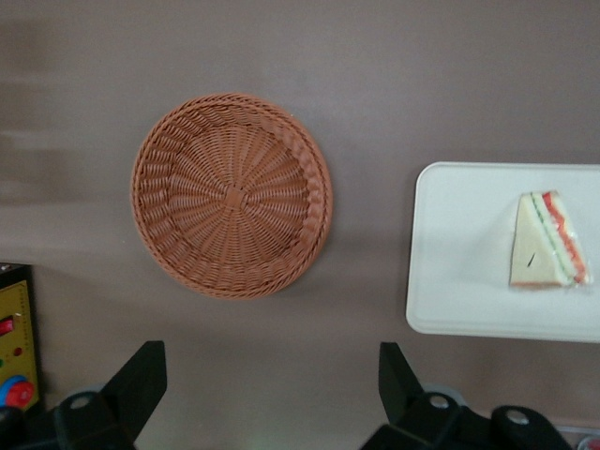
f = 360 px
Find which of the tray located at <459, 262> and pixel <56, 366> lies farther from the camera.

Pixel <56, 366>.

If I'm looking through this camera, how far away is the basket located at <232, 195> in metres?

0.550m.

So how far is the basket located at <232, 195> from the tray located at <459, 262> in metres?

0.360m.

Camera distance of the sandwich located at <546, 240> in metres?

0.530m.

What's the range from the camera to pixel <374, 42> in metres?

0.507m.

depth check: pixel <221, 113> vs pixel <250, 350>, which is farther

Pixel <250, 350>.

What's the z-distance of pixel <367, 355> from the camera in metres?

0.597m.

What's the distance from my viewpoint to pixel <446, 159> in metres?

0.528m.

